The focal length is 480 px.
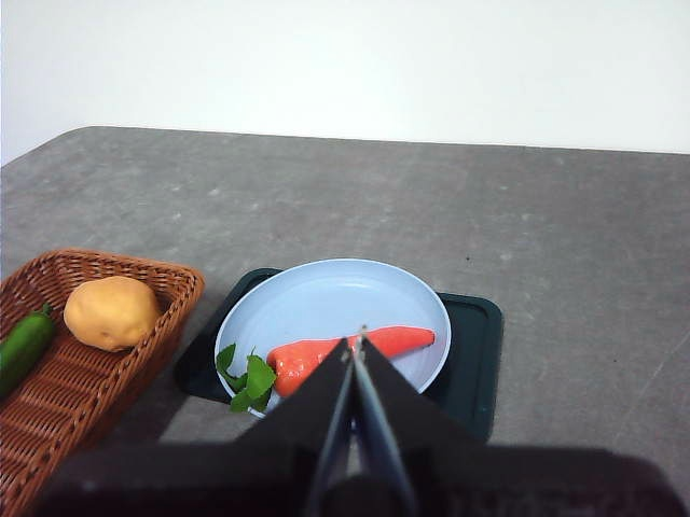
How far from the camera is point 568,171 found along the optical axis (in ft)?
2.14

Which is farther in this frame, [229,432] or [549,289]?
[549,289]

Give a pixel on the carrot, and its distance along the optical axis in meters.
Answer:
[307, 357], 0.373 meters

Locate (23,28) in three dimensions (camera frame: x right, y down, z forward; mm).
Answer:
(-589, -408, 862)

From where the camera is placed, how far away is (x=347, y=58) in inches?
28.72

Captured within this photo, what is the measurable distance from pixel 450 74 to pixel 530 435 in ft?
1.71

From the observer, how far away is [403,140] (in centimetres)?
77.8

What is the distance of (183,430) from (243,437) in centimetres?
34.1

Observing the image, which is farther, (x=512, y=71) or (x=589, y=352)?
(x=512, y=71)

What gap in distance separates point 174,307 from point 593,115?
59.8 centimetres

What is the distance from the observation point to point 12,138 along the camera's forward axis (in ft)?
3.38

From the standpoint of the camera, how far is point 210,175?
742mm

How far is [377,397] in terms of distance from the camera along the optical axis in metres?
0.10

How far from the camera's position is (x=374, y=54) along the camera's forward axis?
715 mm

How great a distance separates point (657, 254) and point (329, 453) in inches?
20.50

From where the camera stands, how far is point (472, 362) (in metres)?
0.41

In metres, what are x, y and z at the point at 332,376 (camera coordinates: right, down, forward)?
(-0.004, 0.026, 0.104)

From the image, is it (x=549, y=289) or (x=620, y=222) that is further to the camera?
(x=620, y=222)

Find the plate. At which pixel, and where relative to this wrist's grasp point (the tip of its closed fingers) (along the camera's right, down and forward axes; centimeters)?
(323, 292), offset (-3.0, 0.5, 35.5)
